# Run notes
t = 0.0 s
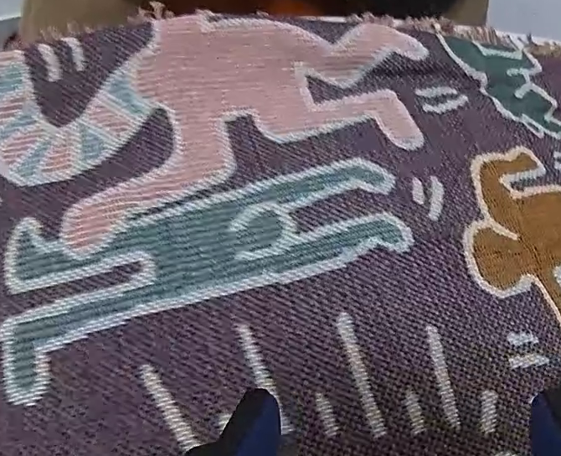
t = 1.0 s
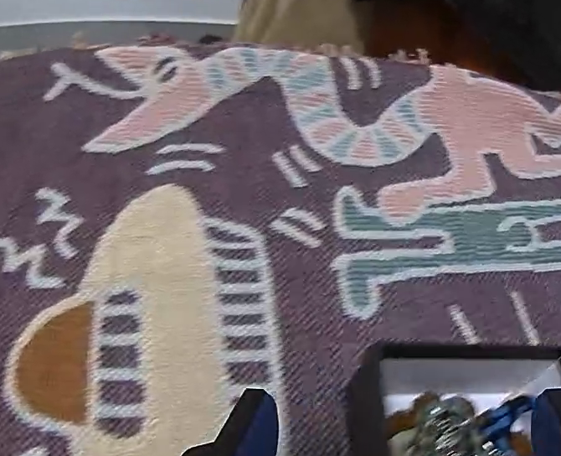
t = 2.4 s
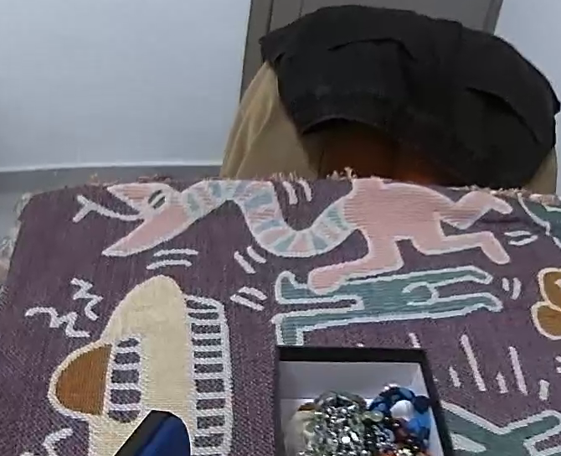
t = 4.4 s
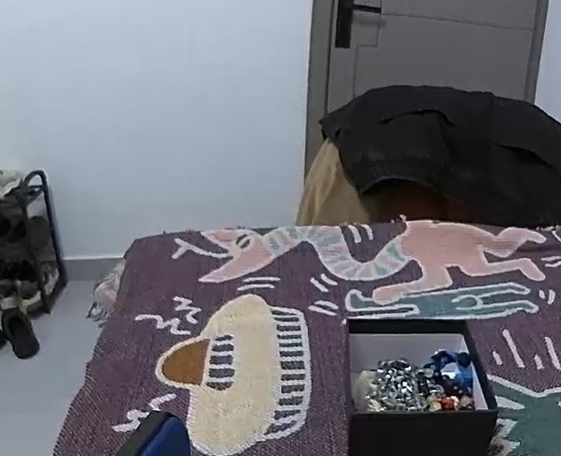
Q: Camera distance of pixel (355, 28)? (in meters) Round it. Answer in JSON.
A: {"estimate_m": 1.70}
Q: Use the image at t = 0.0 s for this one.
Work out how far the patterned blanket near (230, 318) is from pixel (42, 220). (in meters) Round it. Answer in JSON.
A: {"estimate_m": 0.11}
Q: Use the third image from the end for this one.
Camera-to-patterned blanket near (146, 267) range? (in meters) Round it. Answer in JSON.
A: {"estimate_m": 0.28}
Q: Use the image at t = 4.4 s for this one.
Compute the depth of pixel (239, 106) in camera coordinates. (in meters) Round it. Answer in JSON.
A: {"estimate_m": 1.81}
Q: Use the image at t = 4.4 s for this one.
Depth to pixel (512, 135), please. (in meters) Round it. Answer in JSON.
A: {"estimate_m": 0.83}
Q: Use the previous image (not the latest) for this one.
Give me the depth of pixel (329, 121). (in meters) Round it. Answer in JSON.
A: {"estimate_m": 0.74}
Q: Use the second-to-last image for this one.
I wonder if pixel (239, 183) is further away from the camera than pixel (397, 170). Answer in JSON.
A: {"estimate": false}
